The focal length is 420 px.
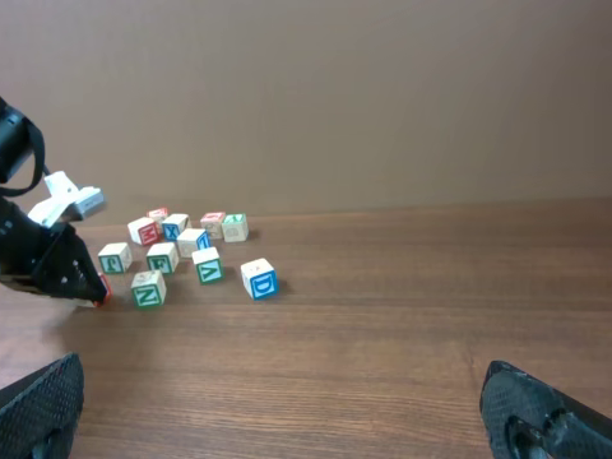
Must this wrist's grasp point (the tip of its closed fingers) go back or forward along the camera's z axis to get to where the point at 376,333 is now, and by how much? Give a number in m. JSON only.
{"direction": "forward", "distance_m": 0.292}

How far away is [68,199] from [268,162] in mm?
289

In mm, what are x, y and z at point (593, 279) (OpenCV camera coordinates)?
(288, 51, 428)

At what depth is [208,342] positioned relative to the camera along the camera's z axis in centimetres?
39.7

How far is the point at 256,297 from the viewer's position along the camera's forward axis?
0.453 m

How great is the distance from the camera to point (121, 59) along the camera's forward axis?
0.576 metres

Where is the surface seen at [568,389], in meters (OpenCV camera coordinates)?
(0.192, 0.117, 0.312)

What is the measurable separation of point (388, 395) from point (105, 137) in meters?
0.564

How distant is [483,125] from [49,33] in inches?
24.67

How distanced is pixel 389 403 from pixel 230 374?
0.135m

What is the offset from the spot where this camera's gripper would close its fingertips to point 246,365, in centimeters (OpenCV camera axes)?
(-4.7, 8.6, 26.9)

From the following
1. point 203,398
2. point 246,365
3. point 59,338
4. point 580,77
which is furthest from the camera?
point 580,77

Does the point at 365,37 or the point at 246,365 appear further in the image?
the point at 365,37

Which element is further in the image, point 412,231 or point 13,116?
point 412,231

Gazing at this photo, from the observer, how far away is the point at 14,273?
0.378 m

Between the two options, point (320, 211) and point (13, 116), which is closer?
point (13, 116)

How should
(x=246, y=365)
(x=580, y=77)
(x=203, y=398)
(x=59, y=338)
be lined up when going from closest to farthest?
(x=203, y=398) < (x=246, y=365) < (x=59, y=338) < (x=580, y=77)

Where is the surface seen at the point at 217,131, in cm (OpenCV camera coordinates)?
(-13.3, -14.6, 61.4)

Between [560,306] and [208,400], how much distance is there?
32.8 centimetres

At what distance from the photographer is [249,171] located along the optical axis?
63.8 cm

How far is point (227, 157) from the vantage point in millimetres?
631

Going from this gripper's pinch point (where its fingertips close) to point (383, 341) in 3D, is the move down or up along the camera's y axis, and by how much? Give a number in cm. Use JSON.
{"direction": "down", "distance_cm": 6.5}

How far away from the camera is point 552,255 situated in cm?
47.4

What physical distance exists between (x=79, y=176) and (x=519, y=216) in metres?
0.678

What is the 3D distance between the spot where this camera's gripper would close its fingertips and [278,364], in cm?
28.1

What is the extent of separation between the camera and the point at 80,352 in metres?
0.399

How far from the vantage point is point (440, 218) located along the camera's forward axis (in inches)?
23.02
